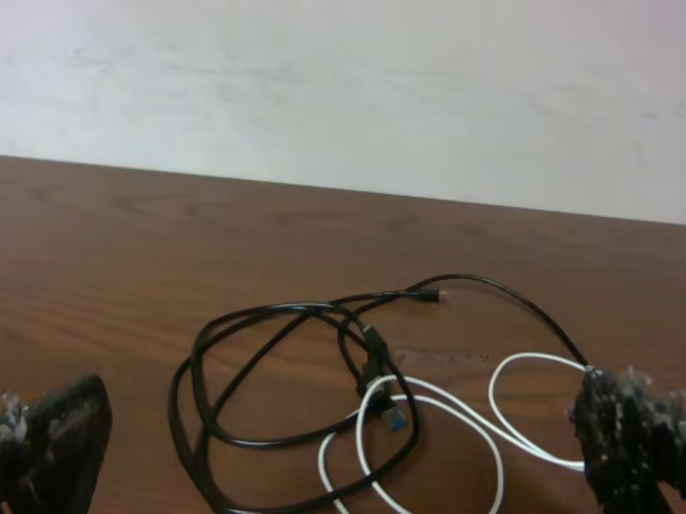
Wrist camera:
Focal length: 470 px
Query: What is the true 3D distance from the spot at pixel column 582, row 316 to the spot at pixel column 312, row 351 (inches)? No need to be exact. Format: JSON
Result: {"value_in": 9}
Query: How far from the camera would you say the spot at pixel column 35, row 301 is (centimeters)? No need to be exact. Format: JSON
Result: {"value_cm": 39}
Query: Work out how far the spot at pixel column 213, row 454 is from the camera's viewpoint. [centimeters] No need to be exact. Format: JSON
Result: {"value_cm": 27}
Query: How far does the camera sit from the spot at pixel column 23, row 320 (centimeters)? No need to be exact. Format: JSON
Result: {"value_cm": 37}
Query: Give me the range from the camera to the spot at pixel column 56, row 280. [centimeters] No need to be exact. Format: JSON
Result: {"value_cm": 41}
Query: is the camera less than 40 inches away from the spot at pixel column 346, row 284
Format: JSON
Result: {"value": true}
